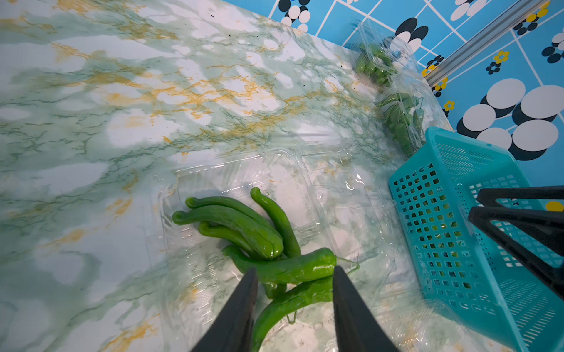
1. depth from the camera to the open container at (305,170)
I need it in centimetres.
Around 28.3 cm.
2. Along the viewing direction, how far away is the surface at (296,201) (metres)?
Around 0.256 m.
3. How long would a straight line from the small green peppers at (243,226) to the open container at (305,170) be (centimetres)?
Around 12.8 cm.
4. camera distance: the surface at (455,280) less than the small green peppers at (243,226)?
No.
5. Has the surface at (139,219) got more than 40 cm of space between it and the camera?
No.
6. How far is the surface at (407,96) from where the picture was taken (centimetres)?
Around 42.3 cm.
